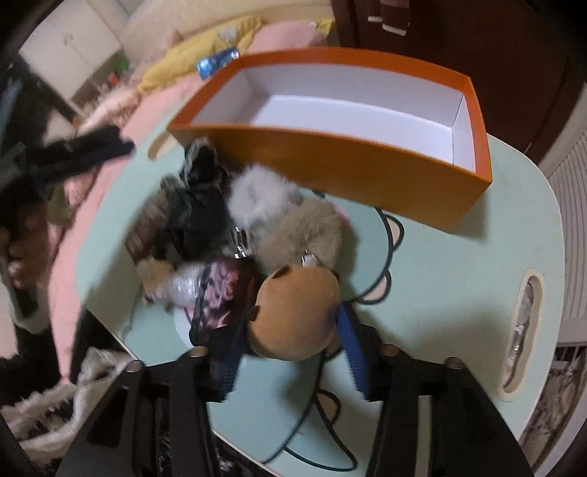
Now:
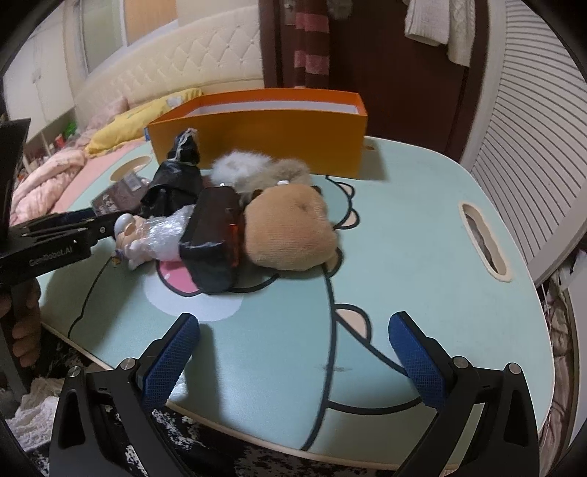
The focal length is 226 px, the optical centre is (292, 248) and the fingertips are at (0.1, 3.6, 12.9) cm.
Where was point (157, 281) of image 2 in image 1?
[184, 317]
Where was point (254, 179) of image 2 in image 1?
[268, 234]
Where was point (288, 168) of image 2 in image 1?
[309, 224]
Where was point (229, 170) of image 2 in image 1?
[247, 201]
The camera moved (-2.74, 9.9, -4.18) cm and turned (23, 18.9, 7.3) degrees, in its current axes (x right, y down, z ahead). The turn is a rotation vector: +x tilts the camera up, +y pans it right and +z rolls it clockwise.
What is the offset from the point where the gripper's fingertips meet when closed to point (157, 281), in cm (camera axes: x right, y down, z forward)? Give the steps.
In image 1: (184, 317)
Lens distortion: significant, but it mostly cancels in the depth
Without the rotation = (184, 317) rotated by (-23, -18.9, -7.3) degrees = (33, 517)
Disparity in y = 517 - 281 = 236 px
Pixels from centre = 517 - 248 = 269 px
Depth = (focal length * move down - pixels from centre * move ahead) / disparity = (226 * 9.9 - 269 * (-4.18)) / 236 = (2237.4 - (-1124.42)) / 236 = 3361.82 / 236 = 14.2 cm
Right of the camera ≈ -9.8 cm
Down from the camera ≈ 2.4 cm
Offset = (right, down, depth) - fingertips = (-9.8, 2.4, 14.2) - (0.1, 3.6, 12.9) = (-9.9, -1.2, 1.3) cm
Would closing now pinch that exact spot? no
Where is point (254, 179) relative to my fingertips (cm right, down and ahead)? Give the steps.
In image 1: (268, 234)
Lens distortion: small
Without the rotation = (268, 234) rotated by (-23, -18.9, -7.3) degrees = (186, 341)
Disparity in y = 341 - 179 = 162 px
Pixels from centre = 341 - 248 = 93 px
Depth = (focal length * move down - pixels from centre * move ahead) / disparity = (226 * 9.9 - 93 * (-4.18)) / 162 = (2237.4 - (-388.74)) / 162 = 2626.14 / 162 = 16.2 cm
Right of the camera ≈ -2.8 cm
Down from the camera ≈ -5.2 cm
Offset = (right, down, depth) - fingertips = (-2.8, -5.2, 16.2) - (0.1, 3.6, 12.9) = (-2.9, -8.8, 3.3) cm
Would closing now pinch that exact spot? no
